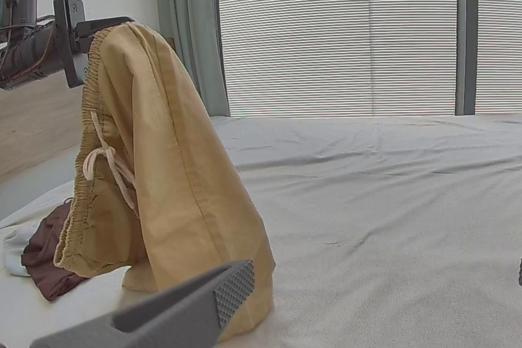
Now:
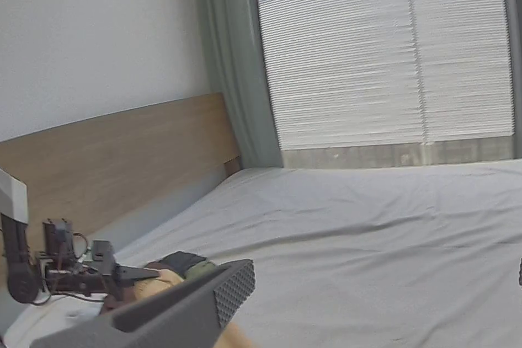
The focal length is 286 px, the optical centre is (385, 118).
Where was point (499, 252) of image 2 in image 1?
[434, 179]
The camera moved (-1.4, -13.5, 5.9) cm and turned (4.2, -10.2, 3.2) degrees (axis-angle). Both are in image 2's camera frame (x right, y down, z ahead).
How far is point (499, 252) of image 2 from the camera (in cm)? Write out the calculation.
Match in image 1: (434, 179)
Lens distortion: too large to triangulate
Depth: about 68.1 cm
